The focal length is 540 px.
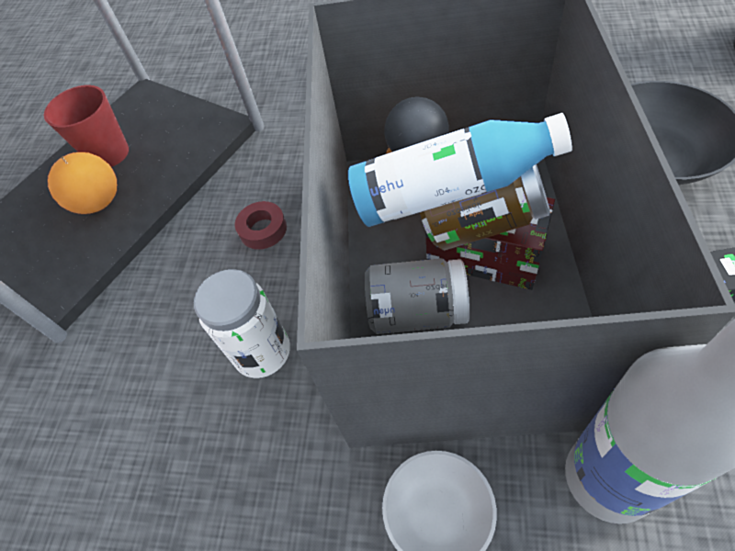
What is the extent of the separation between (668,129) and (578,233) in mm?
230

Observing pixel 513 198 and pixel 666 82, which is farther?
pixel 666 82

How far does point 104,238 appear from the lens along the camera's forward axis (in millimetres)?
677

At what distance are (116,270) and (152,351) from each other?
127 millimetres

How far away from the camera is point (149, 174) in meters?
0.730

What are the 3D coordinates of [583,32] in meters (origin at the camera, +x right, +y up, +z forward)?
(0.201, 0.225, 0.501)

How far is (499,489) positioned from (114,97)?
0.800 metres

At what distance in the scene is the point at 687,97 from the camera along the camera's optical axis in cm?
66.0

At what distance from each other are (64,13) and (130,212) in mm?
593

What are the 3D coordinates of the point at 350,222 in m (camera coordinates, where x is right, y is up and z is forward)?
(-0.021, 0.065, 0.661)

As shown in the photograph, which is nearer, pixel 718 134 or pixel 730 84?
pixel 718 134

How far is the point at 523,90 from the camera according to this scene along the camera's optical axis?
2.076 feet

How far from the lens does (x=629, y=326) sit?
32.3cm

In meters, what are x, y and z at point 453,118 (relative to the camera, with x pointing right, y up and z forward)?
(0.106, 0.193, 0.665)

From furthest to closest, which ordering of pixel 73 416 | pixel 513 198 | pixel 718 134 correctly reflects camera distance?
1. pixel 718 134
2. pixel 73 416
3. pixel 513 198

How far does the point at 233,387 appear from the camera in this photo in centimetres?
56.4

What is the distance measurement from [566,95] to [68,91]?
0.621 metres

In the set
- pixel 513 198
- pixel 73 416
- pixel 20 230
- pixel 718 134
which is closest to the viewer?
pixel 513 198

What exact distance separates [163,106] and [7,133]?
26.3 centimetres

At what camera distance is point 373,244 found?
2.096ft

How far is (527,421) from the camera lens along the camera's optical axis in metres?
0.471

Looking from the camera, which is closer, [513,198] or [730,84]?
[513,198]

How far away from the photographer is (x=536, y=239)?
1.726ft
